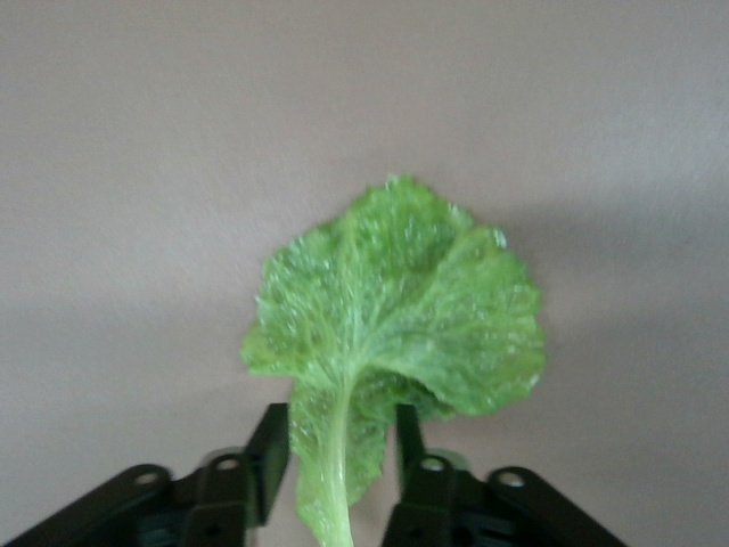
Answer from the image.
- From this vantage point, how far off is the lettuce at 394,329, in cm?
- 18.9 cm
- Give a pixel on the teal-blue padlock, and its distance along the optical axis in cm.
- teal-blue padlock not visible
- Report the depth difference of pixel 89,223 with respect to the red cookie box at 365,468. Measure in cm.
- no red cookie box in this image
